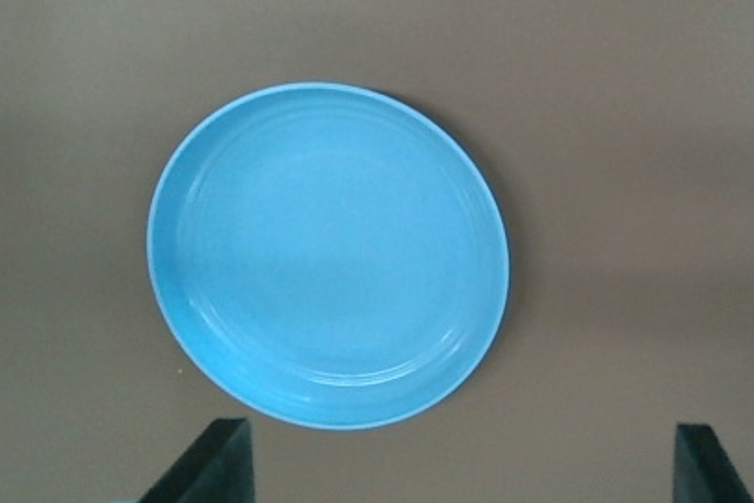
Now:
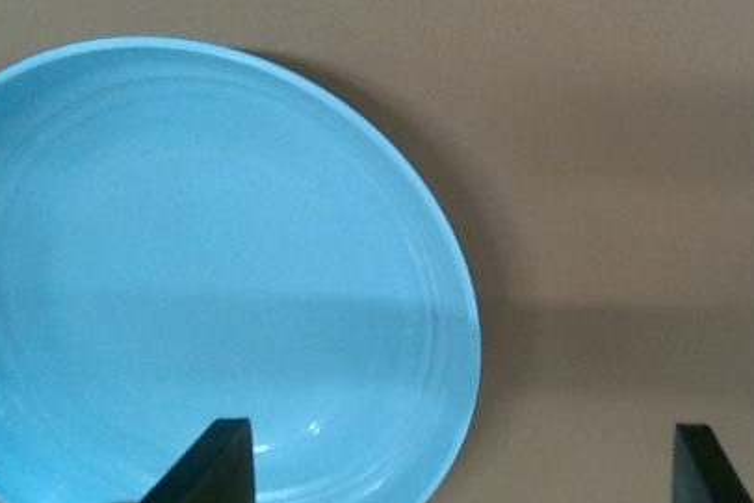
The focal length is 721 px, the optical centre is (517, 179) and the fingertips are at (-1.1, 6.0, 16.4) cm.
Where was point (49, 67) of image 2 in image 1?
[253, 101]
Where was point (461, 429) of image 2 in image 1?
[492, 336]
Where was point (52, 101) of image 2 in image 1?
[251, 119]
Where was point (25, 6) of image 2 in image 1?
[234, 63]
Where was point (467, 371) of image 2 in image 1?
[497, 302]
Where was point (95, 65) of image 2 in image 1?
[280, 99]
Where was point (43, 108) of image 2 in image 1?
[245, 123]
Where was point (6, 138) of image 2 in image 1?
[223, 142]
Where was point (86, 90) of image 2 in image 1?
[272, 112]
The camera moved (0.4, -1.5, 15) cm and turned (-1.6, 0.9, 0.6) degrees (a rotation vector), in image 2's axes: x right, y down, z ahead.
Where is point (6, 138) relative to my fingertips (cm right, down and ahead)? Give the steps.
In image 1: (223, 142)
Lens distortion: small
With the camera's turn undone = (223, 142) rotated by (1.6, -0.9, -0.6) degrees = (209, 125)
Shift in x = 209 - 6 = 203 px
Pixels from centre = 209 - 517 = -308 px
Depth = (focal length * move right - pixels from centre * move ahead) / shift = (721 * 0.4 - (-308) * 15) / 203 = (288.4 - (-4620)) / 203 = 4908.4 / 203 = 24.2 cm
Right of the camera: about -17.4 cm
Down from the camera: about -1.4 cm
Offset = (right, down, depth) - fingertips = (-17.4, -1.4, 24.2) - (-1.1, 6.0, 16.4) = (-16.3, -7.4, 7.8) cm
Between the fingers? no
